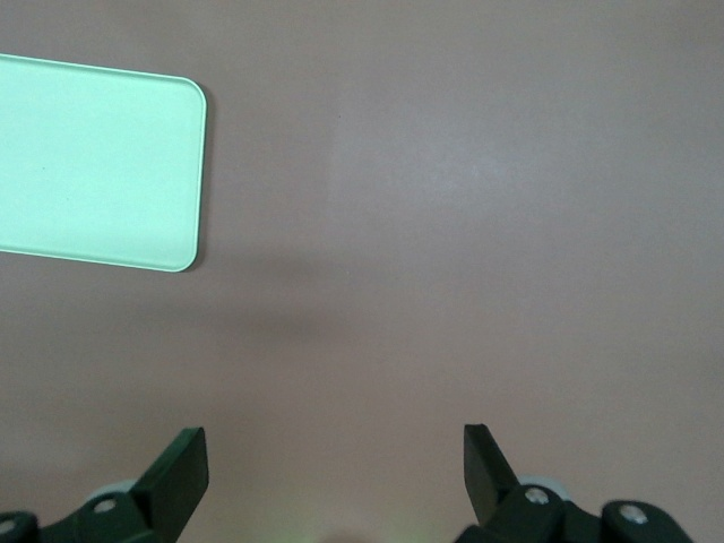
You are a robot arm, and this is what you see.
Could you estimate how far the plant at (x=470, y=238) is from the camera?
This photo doesn't show any plant.

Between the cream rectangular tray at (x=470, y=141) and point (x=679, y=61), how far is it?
The camera can't see the cream rectangular tray from here.

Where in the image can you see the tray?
(x=95, y=157)

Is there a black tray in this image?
no

